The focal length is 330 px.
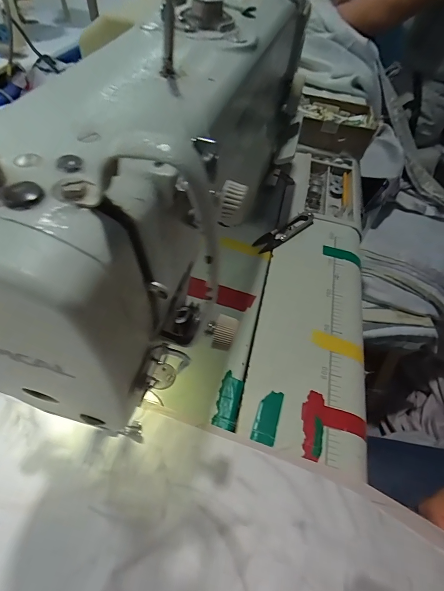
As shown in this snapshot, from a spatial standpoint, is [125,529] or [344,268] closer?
[125,529]

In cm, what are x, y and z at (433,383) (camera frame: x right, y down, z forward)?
(63.4, 26.6, 100.4)

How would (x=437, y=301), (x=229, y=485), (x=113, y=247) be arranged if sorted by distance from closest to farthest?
(x=113, y=247)
(x=229, y=485)
(x=437, y=301)

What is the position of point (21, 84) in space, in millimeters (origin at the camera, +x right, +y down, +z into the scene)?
(-403, -424, 672)

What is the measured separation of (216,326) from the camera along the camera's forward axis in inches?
7.42

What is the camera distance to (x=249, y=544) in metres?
0.227

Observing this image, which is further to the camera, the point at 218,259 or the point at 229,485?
the point at 218,259

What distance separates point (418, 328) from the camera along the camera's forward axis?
770 mm

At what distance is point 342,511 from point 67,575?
0.188 meters

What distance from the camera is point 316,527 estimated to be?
9.27 inches

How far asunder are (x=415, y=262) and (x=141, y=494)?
2.850 feet

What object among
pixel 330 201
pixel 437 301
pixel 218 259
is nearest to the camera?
pixel 218 259

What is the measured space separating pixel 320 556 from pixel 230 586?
0.063 m

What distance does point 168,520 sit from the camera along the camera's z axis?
0.231 metres

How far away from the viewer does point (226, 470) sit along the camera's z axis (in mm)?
254

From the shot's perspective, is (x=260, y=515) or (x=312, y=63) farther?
(x=312, y=63)

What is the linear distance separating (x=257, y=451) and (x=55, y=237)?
0.767 ft

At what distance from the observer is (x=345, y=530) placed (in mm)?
236

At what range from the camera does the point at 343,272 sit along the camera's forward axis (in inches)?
15.81

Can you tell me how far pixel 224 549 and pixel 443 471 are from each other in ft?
1.103

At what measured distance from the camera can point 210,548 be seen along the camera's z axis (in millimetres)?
224

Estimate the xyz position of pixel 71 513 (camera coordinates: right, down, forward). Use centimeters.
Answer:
(-10.2, 14.8, 22.7)

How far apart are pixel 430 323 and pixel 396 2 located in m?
0.947
